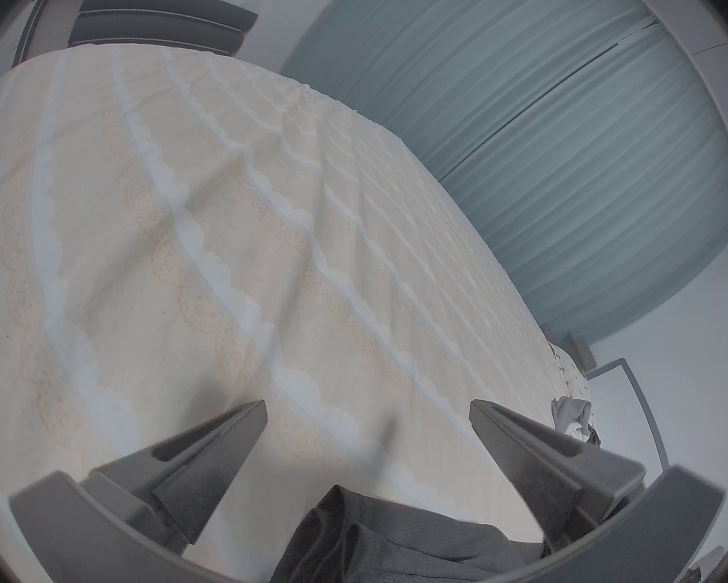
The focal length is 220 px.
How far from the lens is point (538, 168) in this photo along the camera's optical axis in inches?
39.32

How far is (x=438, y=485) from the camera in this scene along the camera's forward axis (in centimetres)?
12.4

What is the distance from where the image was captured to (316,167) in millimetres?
224

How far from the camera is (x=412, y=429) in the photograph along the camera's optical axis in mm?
139

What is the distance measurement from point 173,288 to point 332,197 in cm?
17.4

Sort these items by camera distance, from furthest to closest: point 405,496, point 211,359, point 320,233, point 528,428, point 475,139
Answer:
point 475,139
point 320,233
point 405,496
point 211,359
point 528,428

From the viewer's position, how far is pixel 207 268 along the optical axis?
104 millimetres

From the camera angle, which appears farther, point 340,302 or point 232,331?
point 340,302

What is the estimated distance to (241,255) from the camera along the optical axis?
0.12m

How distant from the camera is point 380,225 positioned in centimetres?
26.5

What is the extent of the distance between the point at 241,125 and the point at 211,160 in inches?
3.82

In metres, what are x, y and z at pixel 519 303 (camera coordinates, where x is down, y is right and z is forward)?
(0.051, 0.672, 0.838)

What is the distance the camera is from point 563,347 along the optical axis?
1359mm

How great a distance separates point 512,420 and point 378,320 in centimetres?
11.9

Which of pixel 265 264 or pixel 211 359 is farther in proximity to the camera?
pixel 265 264

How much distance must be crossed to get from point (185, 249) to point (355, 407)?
0.426ft

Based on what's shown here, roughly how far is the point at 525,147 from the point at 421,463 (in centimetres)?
157.2

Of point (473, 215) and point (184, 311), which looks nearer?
point (184, 311)

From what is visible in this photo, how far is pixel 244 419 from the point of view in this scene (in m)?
0.07

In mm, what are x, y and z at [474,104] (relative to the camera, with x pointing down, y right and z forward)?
(-1109, 649, 993)

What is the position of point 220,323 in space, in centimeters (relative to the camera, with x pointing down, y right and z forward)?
(1.5, -6.9, 9.6)

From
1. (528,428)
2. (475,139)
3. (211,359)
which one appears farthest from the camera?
(475,139)

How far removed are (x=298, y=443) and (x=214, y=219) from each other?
0.14 m
